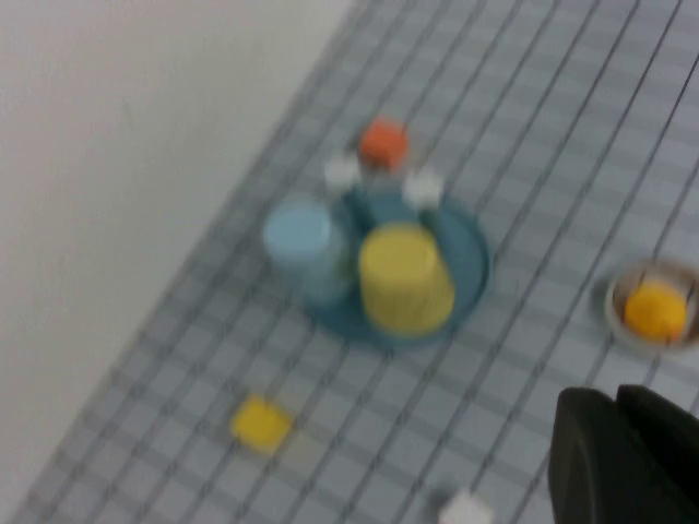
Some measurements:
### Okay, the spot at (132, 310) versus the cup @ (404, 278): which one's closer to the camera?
The cup @ (404, 278)

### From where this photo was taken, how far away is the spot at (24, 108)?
About 57.0 cm

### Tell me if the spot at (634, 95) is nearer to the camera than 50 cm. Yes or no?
No

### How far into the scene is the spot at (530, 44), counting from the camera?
About 88.5 cm

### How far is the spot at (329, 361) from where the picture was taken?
About 73.0 cm

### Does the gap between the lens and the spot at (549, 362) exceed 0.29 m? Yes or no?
Yes

